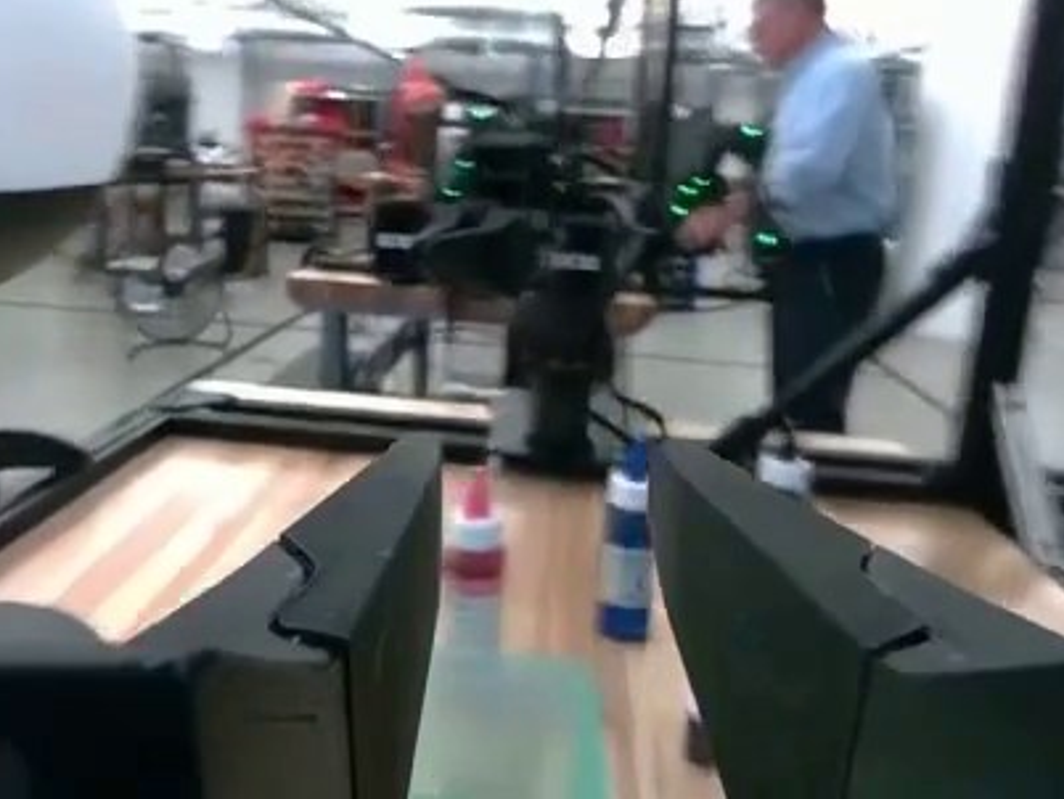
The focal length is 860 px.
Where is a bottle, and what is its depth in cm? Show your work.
Position in the image: (625, 564)
Edges: (622, 641), (636, 440)
Span in pixels = sqrt((636 - 622)**2 + (641 - 440)**2) = 201 px
True span ~ 12.0 cm
Depth = focal length * true span / span in pixels = 860 * 12.0 / 201 = 51.3 cm
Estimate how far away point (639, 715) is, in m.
0.44
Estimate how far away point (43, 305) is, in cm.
528.5
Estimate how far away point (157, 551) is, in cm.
58.7
